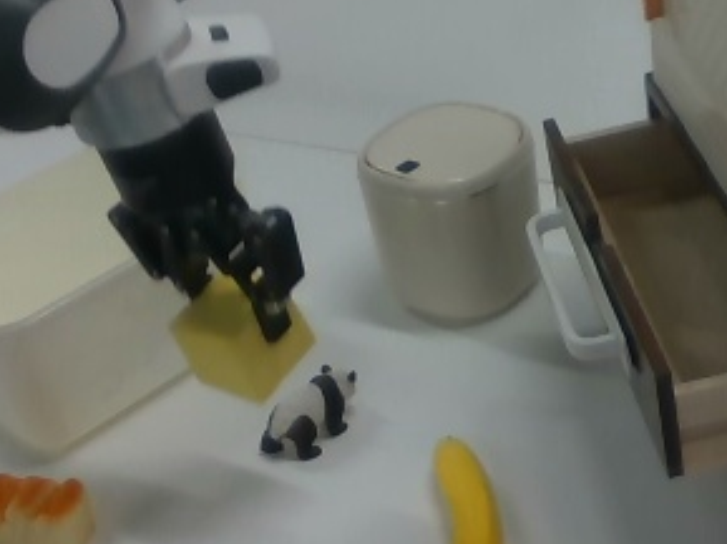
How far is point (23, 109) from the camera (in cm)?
78.4
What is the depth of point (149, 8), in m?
0.870
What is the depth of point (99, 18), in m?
0.811
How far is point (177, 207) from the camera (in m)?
0.929
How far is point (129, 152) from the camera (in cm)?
91.5
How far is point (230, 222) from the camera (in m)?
0.946
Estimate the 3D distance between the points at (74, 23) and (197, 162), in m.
0.147
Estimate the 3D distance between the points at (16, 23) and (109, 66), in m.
0.100
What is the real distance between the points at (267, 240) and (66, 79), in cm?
18.4
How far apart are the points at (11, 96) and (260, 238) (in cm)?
20.1
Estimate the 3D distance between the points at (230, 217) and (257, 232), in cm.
2.4
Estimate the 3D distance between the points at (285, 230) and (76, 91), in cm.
18.4
